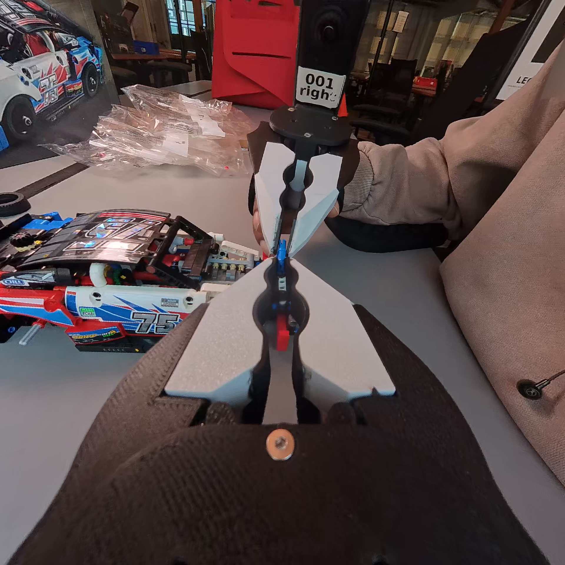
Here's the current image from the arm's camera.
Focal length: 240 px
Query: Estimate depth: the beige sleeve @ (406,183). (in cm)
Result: about 30.5 cm
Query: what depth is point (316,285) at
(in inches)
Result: about 4.2 in
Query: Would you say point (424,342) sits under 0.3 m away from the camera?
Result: yes
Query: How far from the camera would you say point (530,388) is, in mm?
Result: about 165 mm
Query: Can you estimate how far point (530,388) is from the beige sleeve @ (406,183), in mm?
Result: about 245 mm
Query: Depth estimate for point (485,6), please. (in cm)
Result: about 439.7 cm
